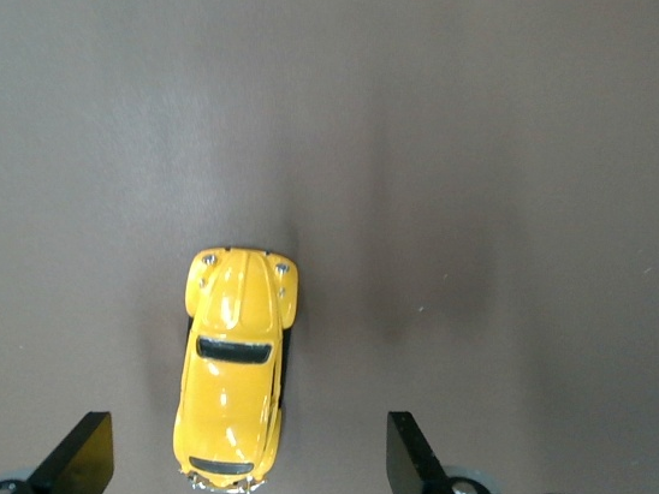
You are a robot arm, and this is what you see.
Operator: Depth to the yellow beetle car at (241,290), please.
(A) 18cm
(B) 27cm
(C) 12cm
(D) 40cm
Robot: (A)
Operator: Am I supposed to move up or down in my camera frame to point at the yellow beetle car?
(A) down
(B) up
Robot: (B)
